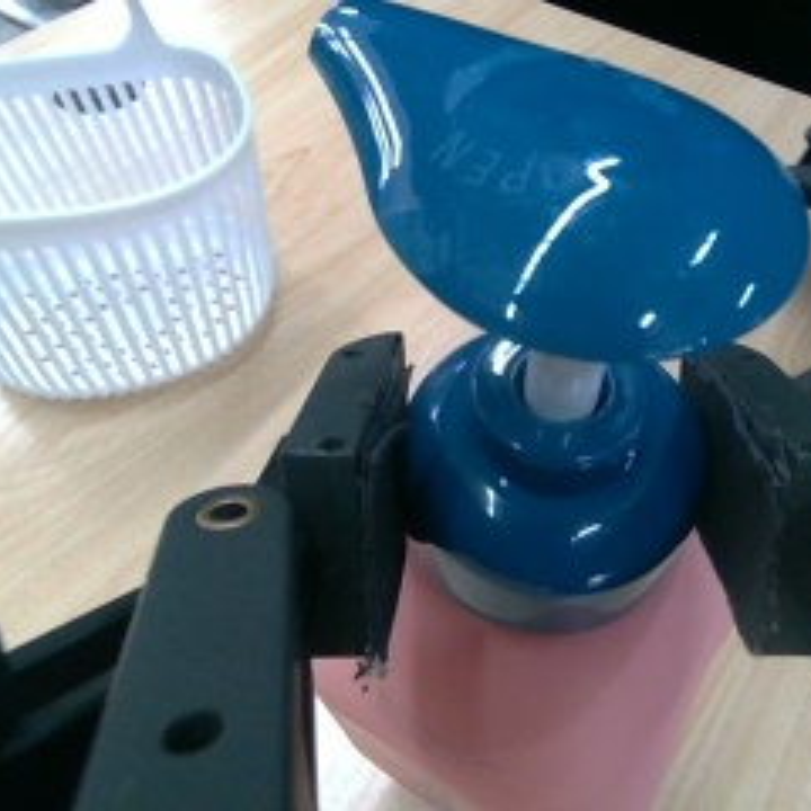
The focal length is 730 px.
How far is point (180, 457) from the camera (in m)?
0.276
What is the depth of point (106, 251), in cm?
22.9
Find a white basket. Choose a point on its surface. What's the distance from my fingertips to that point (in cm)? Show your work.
Where the fingertips would meet: at (563, 447), depth ≈ 11.2 cm
White basket: at (45, 180), depth ≈ 29.6 cm
Forward = object depth - fingertip depth = 29.6 - 11.2 = 18.4 cm
Right of the fingertips ≈ -19.3 cm
Down from the fingertips ≈ -9.8 cm
Straight-line distance = sqrt(forward^2 + right^2 + down^2) = sqrt(18.4^2 + (-19.3)^2 + (-9.8)^2) = 28.4 cm
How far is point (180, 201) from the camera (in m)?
0.227
